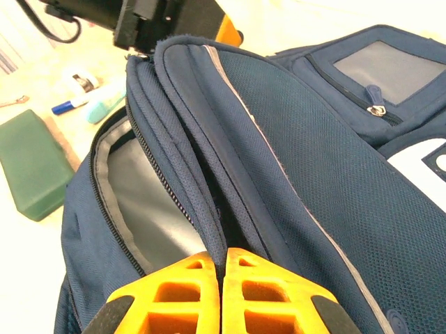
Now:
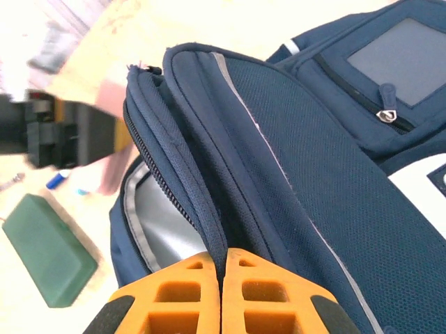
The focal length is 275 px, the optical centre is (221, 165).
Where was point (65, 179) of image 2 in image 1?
[73, 108]
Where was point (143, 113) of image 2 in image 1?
moved
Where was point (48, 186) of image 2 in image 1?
[53, 110]
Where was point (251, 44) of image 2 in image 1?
[291, 39]
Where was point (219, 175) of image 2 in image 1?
moved
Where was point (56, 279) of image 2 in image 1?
[35, 187]
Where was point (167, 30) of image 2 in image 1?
hidden
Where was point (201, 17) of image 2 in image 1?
[247, 12]
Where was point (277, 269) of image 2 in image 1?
on the gripper
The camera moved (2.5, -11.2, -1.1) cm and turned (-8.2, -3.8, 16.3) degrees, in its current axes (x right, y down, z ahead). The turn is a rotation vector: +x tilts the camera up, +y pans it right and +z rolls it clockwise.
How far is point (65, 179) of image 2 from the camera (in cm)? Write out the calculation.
Same point in image 1: (73, 108)
Lens distortion: small
Corrected for the turn = (73, 108) rotated by (8.2, 3.8, -16.3) degrees = (76, 111)
Disparity in y = 111 - 179 = -68 px
Pixels from centre = 111 - 165 = -54 px
Depth = (focal length * move down - pixels from centre * move ahead) / disparity = (275 * (-11.2) - (-54) * (-1.1)) / (-68) = (-3080 - 59.4) / (-68) = -3139.4 / (-68) = 46.2 cm
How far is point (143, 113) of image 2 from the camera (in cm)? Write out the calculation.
Same point in image 1: it moved, so can't triangulate
Estimated depth ≈ 10.1 cm
